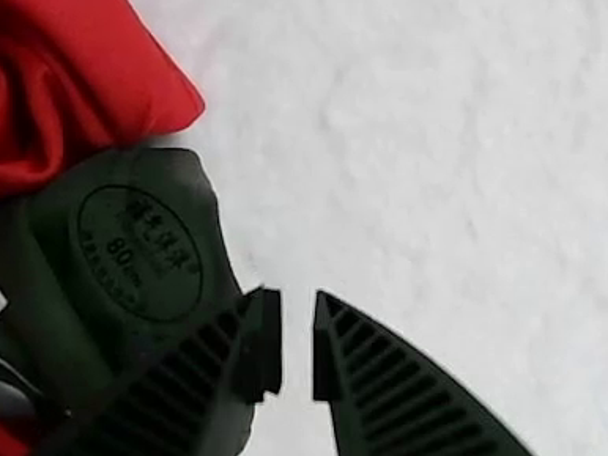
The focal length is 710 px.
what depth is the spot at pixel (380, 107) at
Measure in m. About 0.178m
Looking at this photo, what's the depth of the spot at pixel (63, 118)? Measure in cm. About 15.6cm
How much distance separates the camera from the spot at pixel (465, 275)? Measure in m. About 0.189m
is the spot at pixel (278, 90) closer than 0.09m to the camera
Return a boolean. False
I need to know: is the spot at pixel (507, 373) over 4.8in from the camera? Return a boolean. True
